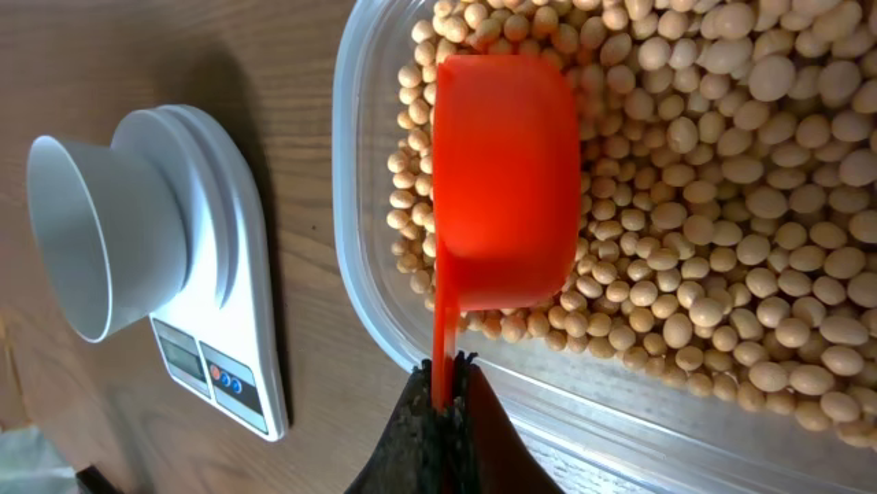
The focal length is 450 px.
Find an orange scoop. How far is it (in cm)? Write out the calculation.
Position in the image: (507, 196)
Opposite edges: (437, 232), (575, 233)
Size in the image = √((575 − 437)² + (233 − 232)²) = 138 px
True size ≈ 2.9 cm
Depth = focal length × true size / size in the image = 450 × 2.9 / 138 = 9.5 cm
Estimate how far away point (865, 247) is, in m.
0.090
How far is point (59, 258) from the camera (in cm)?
29.0
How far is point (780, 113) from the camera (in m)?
0.091
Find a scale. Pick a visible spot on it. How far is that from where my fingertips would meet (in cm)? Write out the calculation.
Where the fingertips would meet: pixel (433, 408), depth ≈ 9.5 cm
Scale: pixel (214, 321), depth ≈ 29.4 cm
Forward = object depth − fingertip depth = 29.4 − 9.5 = 19.9 cm
Right of the fingertips ≈ -14.6 cm
Down from the fingertips ≈ 1.7 cm
Distance = √(forward² + right² + down²) = √(19.9² + (-14.6)² + 1.7²) = 24.7 cm
